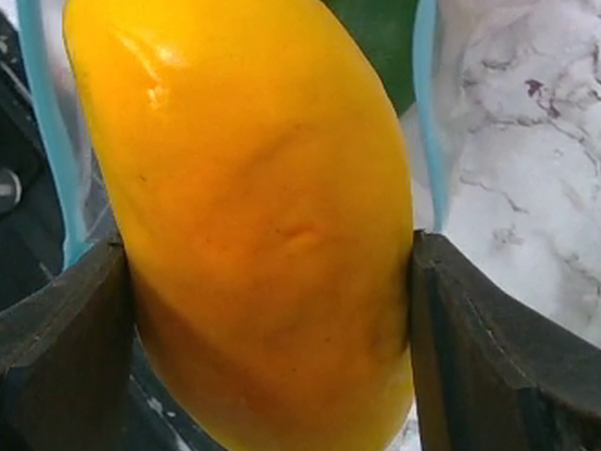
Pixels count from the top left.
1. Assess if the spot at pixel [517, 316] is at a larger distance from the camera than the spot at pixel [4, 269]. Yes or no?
No.
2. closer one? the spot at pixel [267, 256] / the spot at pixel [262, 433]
The spot at pixel [267, 256].
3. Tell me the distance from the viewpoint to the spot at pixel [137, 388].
Roughly 0.127 metres.
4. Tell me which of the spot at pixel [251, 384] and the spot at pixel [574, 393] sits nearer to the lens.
The spot at pixel [574, 393].
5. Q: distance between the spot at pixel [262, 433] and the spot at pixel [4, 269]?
Roughly 0.411 metres.
